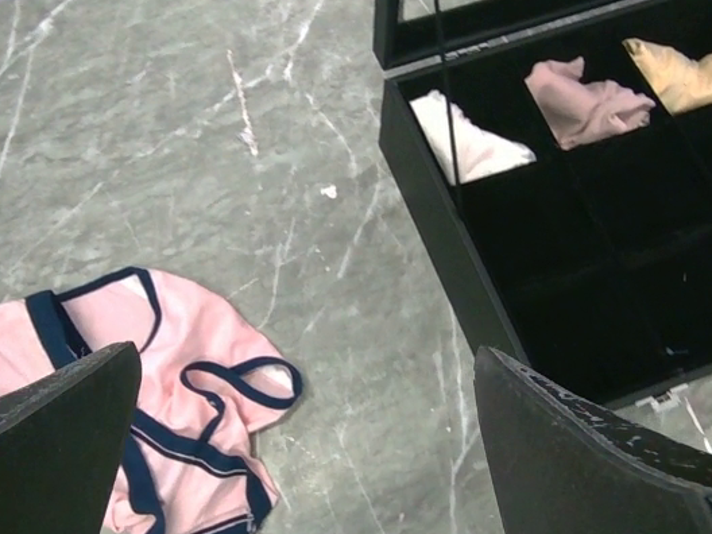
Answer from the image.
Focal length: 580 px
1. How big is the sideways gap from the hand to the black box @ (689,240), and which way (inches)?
9.2 inches right
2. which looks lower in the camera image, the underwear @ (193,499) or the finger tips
the underwear @ (193,499)
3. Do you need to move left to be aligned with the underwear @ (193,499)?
yep
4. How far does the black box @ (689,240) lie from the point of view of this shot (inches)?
14.4 inches
